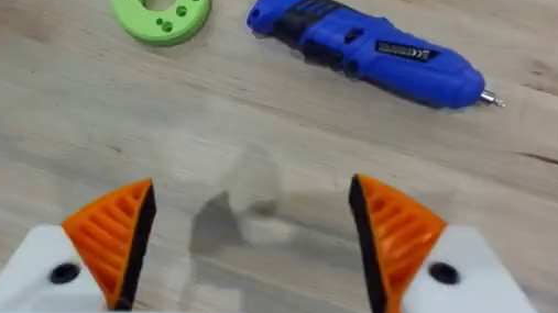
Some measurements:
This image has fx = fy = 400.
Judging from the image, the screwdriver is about 0.226 meters long.
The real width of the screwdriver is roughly 0.051 meters.
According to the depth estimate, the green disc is 0.381 meters from the camera.
